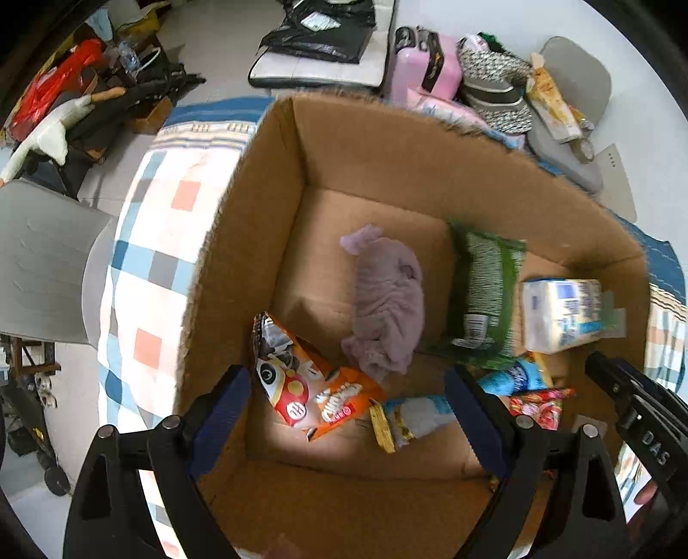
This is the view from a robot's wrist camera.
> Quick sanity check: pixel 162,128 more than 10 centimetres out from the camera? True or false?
True.
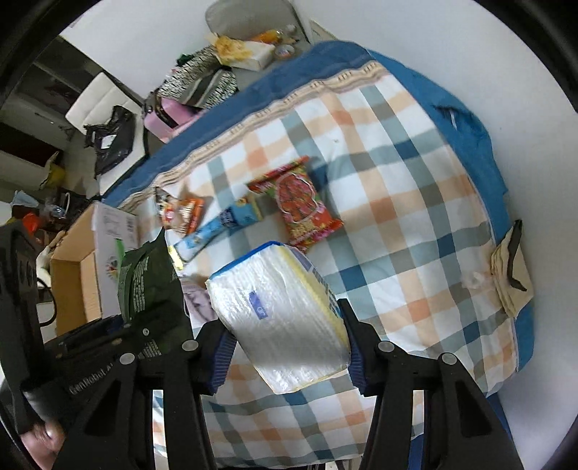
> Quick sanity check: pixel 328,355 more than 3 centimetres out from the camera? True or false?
True.
